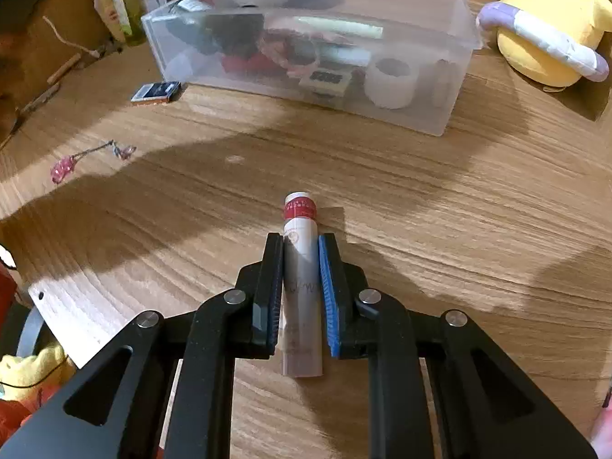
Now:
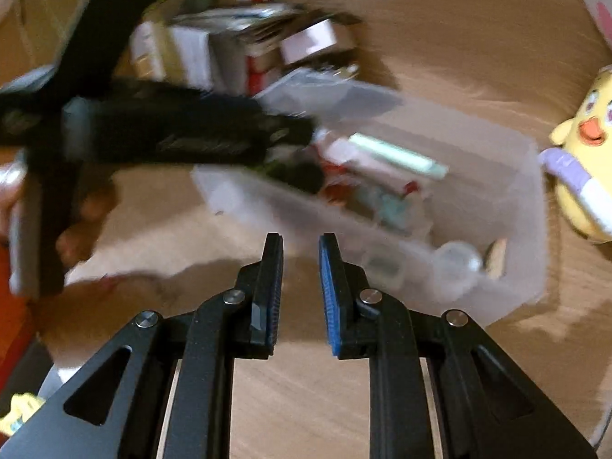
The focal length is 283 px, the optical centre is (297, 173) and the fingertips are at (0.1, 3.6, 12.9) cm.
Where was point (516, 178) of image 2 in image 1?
[451, 27]
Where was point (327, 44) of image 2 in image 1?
out of view
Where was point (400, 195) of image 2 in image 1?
[339, 45]
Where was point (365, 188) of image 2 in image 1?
[307, 43]
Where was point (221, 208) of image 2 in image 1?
[178, 77]
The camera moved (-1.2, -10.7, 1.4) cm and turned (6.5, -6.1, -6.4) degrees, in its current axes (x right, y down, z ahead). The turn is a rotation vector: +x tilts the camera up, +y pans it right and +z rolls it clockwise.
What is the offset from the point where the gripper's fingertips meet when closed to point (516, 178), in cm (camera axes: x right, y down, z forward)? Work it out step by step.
Match in image 1: (451, 27)
Lens distortion: too large to triangulate
Depth by eye ~ 20.9 cm
Right of the camera ~ 20.9 cm
Down from the camera ~ 0.4 cm
From the fingertips = (right, down, depth) - fingertips = (20.9, 0.4, 20.9) - (0.1, 3.6, 12.9) = (20.8, -3.2, 8.0) cm
Between the fingers? no
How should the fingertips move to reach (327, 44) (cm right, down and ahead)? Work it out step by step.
Match in image 1: out of view, so can't triangulate
Depth by eye ~ 30.9 cm
Right of the camera ~ 3.5 cm
Down from the camera ~ -15.3 cm
From the fingertips = (right, down, depth) - fingertips = (3.5, -15.3, 30.9) - (0.1, 3.6, 12.9) = (3.4, -18.9, 18.0) cm
Between the fingers? no
